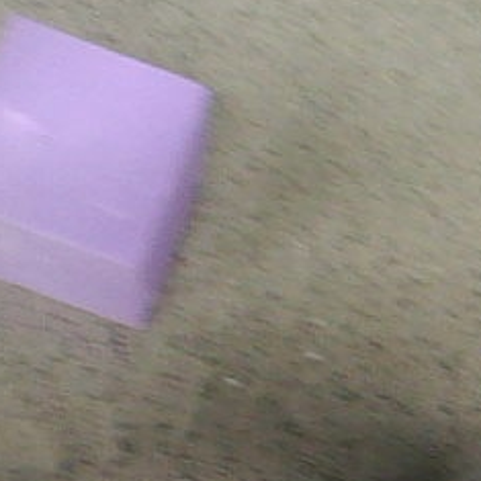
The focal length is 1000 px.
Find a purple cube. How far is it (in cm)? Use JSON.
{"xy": [62, 185], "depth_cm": 27.1}
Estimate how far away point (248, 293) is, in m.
0.333
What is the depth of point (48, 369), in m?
0.312
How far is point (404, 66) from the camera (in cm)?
37.5
